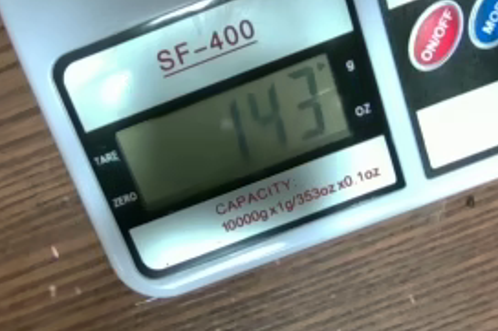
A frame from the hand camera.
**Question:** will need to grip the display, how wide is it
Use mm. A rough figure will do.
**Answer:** 20 mm

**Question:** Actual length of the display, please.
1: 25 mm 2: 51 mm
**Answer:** 2

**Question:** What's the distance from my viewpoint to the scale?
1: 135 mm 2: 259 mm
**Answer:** 1

